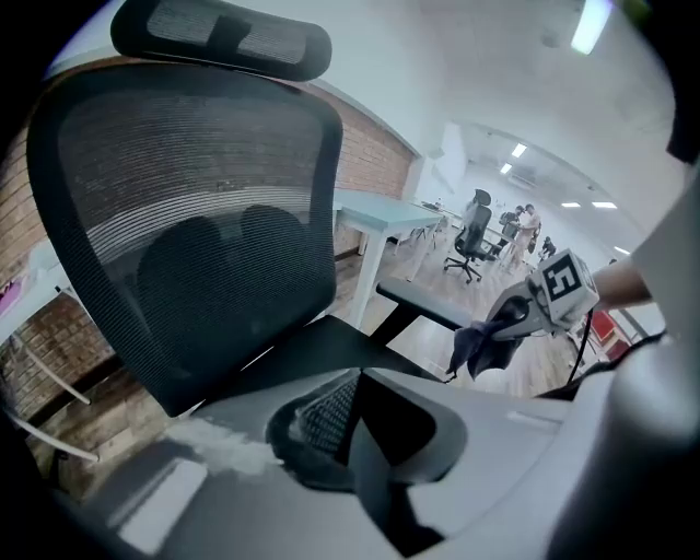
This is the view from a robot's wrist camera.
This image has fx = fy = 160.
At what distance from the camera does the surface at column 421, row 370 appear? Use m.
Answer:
0.40
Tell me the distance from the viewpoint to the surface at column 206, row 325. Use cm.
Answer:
19
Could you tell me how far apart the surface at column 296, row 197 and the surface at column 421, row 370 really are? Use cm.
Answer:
50
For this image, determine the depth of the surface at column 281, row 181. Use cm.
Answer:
23
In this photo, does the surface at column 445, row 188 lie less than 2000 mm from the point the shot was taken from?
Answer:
no
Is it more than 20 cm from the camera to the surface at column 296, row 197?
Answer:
yes
